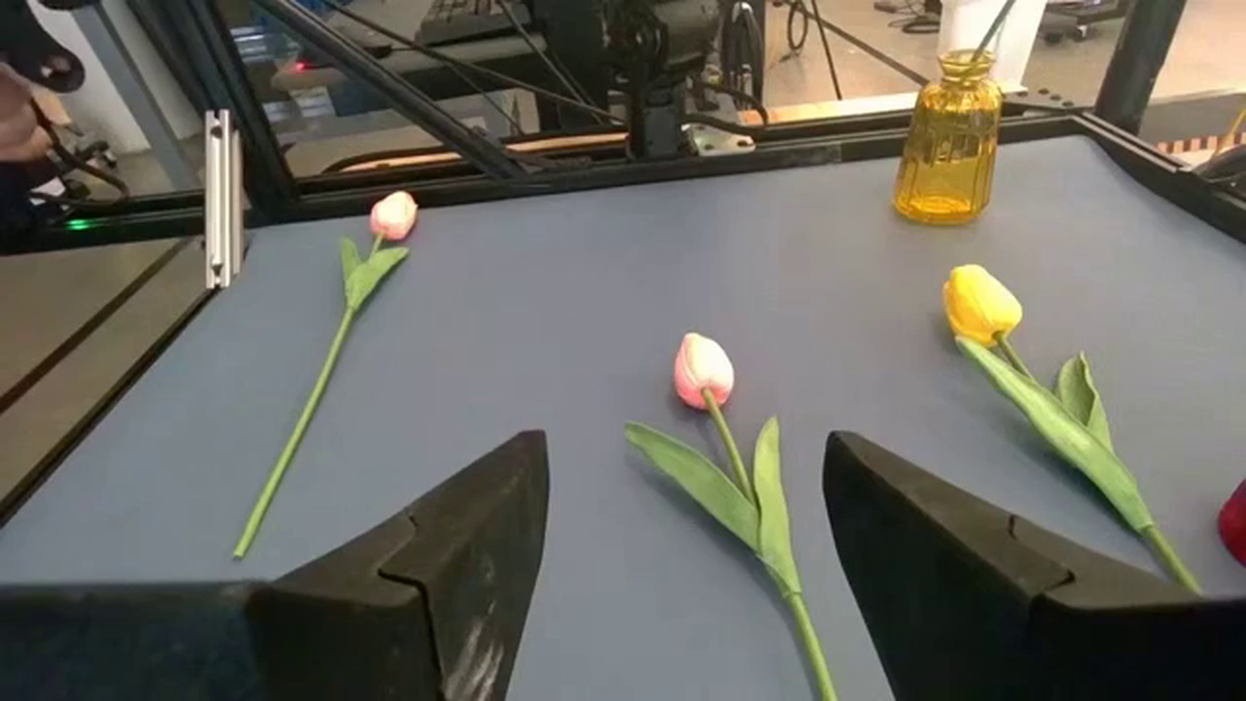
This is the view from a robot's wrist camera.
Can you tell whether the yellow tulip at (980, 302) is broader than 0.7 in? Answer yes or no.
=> yes
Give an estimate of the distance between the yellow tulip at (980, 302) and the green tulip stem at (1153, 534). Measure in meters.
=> 0.135
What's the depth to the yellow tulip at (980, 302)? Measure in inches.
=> 13.2
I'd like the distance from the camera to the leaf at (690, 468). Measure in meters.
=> 0.282
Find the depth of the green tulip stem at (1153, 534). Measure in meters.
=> 0.247
